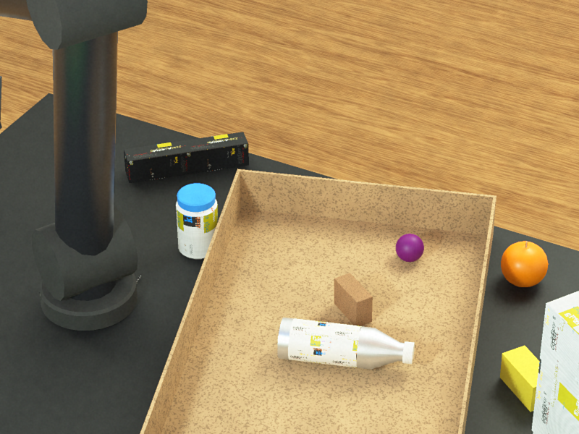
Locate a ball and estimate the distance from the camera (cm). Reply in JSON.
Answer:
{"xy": [410, 247], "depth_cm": 245.6}

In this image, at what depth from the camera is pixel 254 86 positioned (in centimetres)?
441.8

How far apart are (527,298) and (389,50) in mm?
2224

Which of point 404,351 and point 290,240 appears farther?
point 290,240

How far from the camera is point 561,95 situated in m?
4.37

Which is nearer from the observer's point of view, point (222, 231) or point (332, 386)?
point (332, 386)

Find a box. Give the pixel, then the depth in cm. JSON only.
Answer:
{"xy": [186, 157], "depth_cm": 265.4}

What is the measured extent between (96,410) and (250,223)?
1.517 ft

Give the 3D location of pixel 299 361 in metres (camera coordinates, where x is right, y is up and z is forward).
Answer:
(0.015, -0.202, 2.306)

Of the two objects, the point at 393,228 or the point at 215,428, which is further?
the point at 393,228

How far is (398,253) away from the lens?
8.097 feet

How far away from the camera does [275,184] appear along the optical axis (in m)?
2.56

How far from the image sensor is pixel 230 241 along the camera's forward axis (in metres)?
2.53

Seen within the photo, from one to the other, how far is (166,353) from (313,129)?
1982mm

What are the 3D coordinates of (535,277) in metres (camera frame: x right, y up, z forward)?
(0.359, -0.088, 2.406)

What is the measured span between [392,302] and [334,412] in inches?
9.75

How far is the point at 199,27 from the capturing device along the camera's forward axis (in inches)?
183.90

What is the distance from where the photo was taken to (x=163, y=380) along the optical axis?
7.117ft

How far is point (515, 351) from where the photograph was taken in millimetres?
2259
